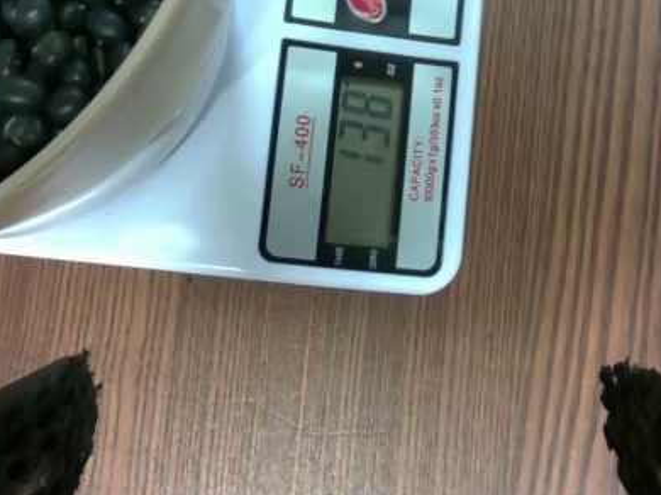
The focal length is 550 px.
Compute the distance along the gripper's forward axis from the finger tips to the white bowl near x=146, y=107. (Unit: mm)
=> About 28 millimetres, forward only.
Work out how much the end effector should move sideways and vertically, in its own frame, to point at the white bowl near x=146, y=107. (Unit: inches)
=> Move 1.6 inches to the left and 1.7 inches up.
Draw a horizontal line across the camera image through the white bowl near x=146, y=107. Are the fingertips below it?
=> Yes.
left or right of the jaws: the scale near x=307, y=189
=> Left for the scale near x=307, y=189.
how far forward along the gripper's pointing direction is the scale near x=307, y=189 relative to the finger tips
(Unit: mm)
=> 80 millimetres ahead.
